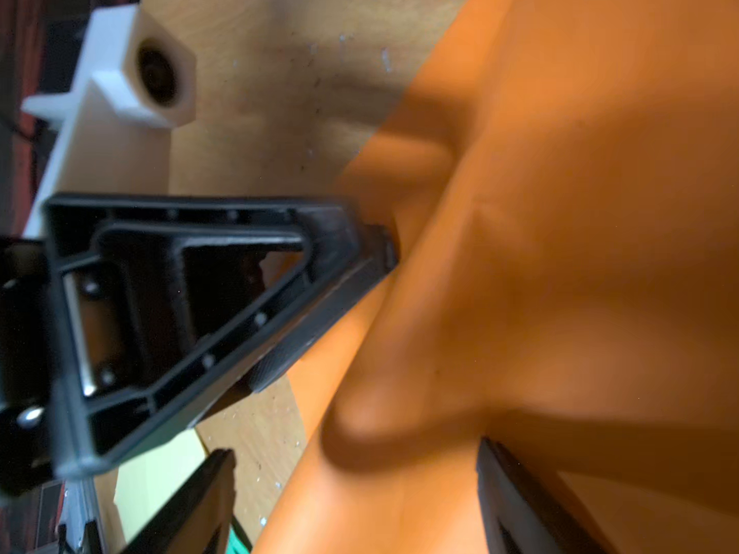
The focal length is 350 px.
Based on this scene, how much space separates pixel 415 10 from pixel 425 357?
11.1 cm

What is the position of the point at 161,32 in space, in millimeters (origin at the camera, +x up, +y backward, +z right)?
(81, -116, -74)

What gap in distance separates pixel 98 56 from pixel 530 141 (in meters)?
0.14

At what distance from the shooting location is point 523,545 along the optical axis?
0.07 m

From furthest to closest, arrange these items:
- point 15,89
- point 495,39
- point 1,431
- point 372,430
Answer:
point 15,89, point 372,430, point 495,39, point 1,431

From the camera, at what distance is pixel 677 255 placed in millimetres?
75

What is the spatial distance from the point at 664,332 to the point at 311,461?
121mm

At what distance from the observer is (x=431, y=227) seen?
112mm

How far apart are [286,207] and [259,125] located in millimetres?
132

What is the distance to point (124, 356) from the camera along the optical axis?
7.9 centimetres

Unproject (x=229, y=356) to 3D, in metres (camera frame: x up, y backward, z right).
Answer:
(-0.017, -0.078, -0.033)

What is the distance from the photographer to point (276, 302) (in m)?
0.08

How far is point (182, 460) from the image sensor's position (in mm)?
248

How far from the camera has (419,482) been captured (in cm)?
11.2

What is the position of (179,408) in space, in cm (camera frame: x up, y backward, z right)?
(-2.8, -7.7, -4.4)

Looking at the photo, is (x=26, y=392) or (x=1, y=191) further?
(x=1, y=191)

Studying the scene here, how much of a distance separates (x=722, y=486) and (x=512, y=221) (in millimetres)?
63

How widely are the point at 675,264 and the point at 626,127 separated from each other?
0.098 ft

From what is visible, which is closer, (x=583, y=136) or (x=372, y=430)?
(x=583, y=136)

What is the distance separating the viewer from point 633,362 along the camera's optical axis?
0.08m

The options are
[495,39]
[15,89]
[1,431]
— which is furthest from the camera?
[15,89]

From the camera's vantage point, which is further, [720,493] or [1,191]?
[1,191]

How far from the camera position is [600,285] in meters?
0.08
